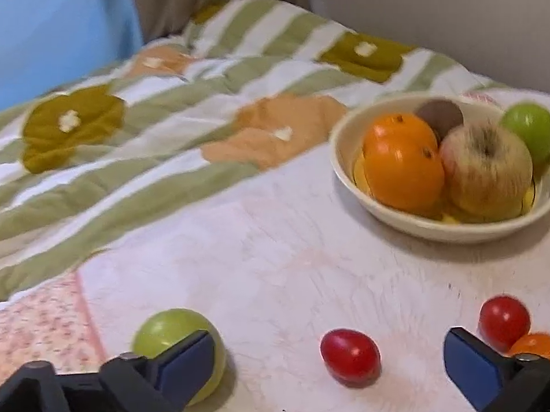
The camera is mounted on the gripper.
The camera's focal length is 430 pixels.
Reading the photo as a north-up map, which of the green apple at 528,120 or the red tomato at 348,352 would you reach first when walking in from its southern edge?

The red tomato

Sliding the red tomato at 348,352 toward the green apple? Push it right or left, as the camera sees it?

Right

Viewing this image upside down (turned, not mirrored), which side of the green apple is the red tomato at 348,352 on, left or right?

Right

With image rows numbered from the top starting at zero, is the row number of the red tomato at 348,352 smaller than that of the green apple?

No

